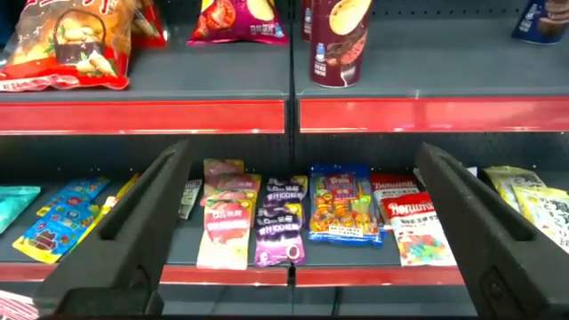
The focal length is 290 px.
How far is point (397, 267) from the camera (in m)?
0.61
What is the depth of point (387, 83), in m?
0.34
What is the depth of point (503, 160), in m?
0.81
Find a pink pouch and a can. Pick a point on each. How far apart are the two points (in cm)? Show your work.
Pink pouch: pixel (234, 20), depth ≈ 44.8 cm
Can: pixel (340, 16), depth ≈ 30.0 cm
Difference in the image plane ≈ 15.7 cm
Depth difference = 44.8 - 30.0 = 14.8 cm
Total distance = √(difference in the image plane² + depth difference²) = √(15.7² + 14.8²) = 21.6 cm
